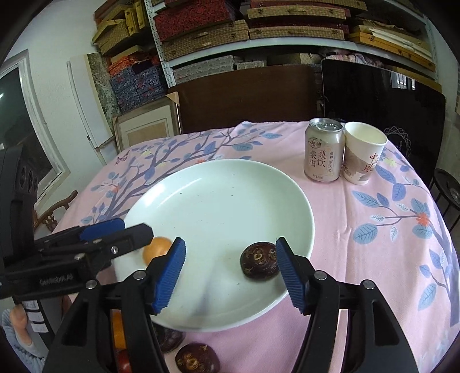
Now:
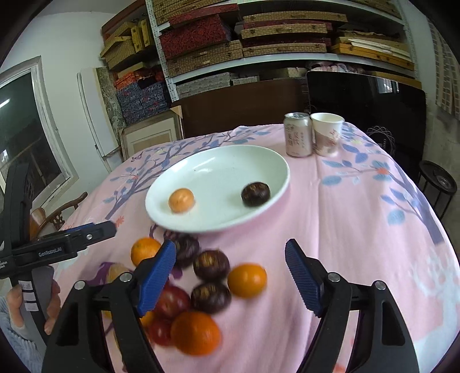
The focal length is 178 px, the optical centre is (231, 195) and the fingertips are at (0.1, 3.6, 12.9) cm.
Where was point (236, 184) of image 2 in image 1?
[235, 224]
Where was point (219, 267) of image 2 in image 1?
out of view
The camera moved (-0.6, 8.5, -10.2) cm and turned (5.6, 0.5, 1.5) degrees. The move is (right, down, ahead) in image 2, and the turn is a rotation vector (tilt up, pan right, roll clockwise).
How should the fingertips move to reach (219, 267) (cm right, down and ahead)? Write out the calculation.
Same point in image 1: out of view, so can't triangulate
Depth ≈ 18.0 cm
Right of the camera ≈ -1.3 cm
Down from the camera ≈ 7.7 cm
From the fingertips = (right, down, depth) - fingertips = (-1.3, 7.7, 18.0) - (0.1, 3.6, 12.9) = (-1.4, 4.1, 5.1) cm
Between the fingers? no
